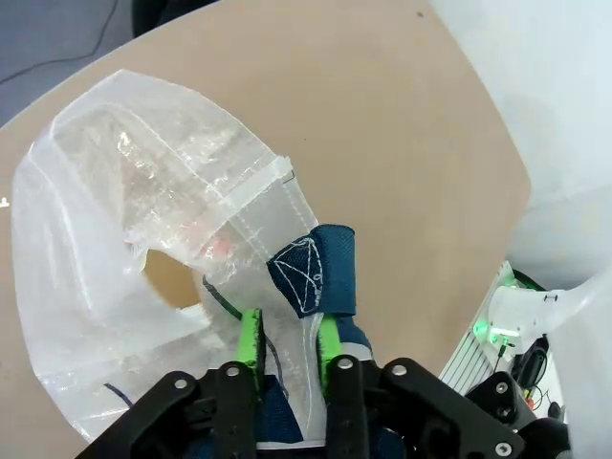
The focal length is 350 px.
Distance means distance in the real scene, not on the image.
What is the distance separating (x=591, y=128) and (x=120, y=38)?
1566 mm

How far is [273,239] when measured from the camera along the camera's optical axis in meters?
0.151

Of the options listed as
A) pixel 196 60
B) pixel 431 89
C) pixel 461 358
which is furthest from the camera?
pixel 461 358

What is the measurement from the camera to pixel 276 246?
15.2 centimetres

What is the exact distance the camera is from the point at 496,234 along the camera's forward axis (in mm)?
576

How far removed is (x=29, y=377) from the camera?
0.230 m

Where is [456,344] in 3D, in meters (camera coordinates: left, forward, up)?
(-0.240, 0.497, -0.175)

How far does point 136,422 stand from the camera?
0.077 meters

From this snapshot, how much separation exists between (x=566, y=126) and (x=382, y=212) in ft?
2.069

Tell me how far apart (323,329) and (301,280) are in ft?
0.078

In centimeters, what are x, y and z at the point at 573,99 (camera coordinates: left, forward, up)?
(-62.8, 59.6, 31.6)

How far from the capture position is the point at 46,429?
9.00 inches

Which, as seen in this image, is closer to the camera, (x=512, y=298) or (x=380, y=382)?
(x=380, y=382)

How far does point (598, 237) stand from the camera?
2.479 ft

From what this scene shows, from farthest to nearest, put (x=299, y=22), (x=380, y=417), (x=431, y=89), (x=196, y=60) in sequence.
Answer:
(x=431, y=89), (x=299, y=22), (x=196, y=60), (x=380, y=417)

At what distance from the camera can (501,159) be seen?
61.4 cm

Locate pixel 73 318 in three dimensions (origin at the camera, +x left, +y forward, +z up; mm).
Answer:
(187, 229, -68)

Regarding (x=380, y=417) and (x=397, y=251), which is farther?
(x=397, y=251)

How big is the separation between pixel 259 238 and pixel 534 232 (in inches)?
42.67

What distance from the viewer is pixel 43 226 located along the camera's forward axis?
0.745 feet

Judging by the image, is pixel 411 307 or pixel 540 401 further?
pixel 540 401

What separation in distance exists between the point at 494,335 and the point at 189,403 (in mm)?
796

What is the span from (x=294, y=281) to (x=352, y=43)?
1.416 feet
